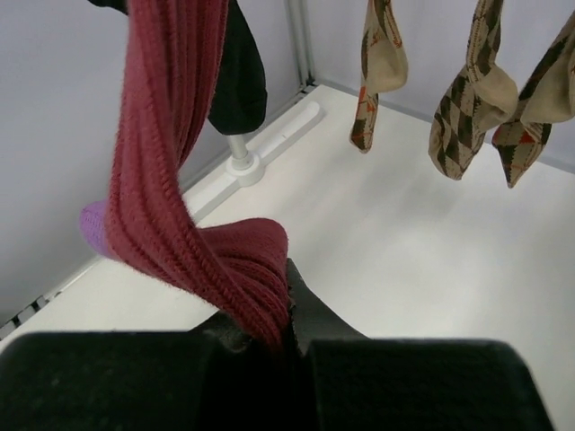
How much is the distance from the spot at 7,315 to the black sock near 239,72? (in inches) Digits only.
20.4
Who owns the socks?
Can't tell from the photo
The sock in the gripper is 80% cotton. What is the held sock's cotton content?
80%
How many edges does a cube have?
12 edges
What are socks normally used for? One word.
Wearing
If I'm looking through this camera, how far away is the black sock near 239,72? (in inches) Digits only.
11.4
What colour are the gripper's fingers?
Black
